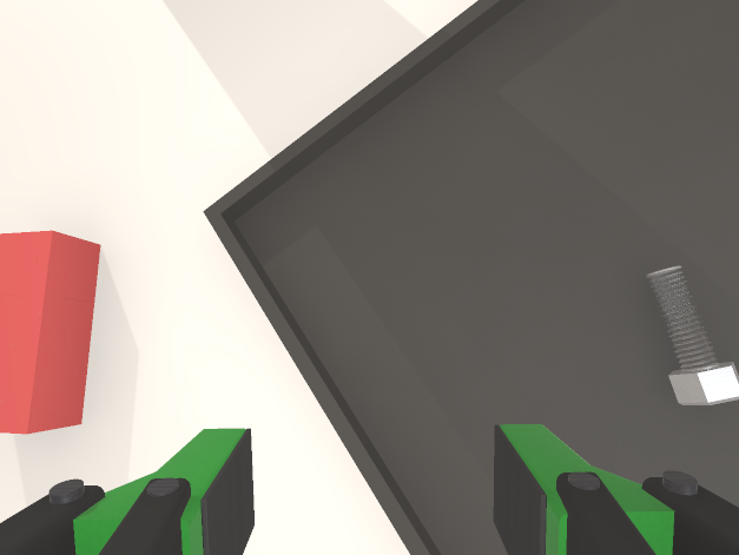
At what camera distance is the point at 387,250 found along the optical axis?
0.168 metres

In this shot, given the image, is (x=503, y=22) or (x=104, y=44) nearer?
(x=503, y=22)

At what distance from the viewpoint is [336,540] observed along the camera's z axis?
0.158m

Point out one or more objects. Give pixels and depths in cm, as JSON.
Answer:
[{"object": "block", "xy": [41, 329], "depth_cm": 17.1}, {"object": "tray", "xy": [515, 251], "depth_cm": 15.8}, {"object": "bolt", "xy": [693, 350], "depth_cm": 13.1}]

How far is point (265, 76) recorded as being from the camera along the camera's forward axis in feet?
0.643

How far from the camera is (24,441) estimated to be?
0.629 feet

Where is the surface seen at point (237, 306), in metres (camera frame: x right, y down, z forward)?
(-0.053, 0.012, 0.181)

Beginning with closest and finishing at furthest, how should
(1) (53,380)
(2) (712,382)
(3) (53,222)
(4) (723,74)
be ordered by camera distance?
(2) (712,382), (4) (723,74), (1) (53,380), (3) (53,222)

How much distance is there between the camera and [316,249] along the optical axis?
0.572 ft

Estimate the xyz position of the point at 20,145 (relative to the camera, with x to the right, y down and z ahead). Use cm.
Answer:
(-17.0, -6.4, 22.0)

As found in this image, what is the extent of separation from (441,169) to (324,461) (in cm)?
11.6

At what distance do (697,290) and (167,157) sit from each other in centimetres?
21.1

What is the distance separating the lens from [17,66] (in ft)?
0.752

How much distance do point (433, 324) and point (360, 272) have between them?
0.033m

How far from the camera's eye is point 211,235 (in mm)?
189

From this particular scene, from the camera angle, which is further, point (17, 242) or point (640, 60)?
point (17, 242)

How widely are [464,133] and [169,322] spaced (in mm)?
141

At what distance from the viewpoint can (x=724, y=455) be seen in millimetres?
135
